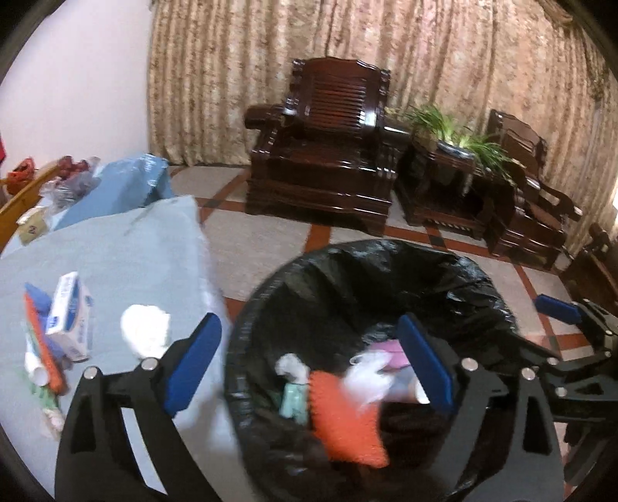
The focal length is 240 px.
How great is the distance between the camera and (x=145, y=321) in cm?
18.7

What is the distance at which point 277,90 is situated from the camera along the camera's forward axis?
5.186ft

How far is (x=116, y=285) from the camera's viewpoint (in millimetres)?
256

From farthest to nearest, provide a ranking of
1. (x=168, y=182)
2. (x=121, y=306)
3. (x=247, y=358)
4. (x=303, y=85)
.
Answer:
1. (x=303, y=85)
2. (x=168, y=182)
3. (x=121, y=306)
4. (x=247, y=358)

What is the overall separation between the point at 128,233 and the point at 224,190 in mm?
1376

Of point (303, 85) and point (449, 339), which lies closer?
point (449, 339)

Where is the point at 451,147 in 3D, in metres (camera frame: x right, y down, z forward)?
(0.858, -0.643, 1.155)

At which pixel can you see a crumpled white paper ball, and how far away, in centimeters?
[146,328], 18.3 centimeters

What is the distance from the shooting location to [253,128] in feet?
3.583

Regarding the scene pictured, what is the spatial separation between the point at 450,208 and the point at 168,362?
1745mm

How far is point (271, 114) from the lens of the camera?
3.399 ft

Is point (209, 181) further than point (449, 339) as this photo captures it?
Yes

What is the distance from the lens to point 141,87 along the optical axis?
1.452 m

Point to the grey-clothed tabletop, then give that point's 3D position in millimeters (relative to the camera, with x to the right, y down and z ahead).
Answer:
(116, 251), at (-331, -3, 305)

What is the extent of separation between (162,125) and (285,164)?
1.724m

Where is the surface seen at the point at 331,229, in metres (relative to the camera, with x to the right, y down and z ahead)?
(0.117, -0.135, 1.312)

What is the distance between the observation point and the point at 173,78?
4.921 feet

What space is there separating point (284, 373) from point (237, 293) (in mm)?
700

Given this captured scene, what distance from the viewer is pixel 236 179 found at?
177.2 cm
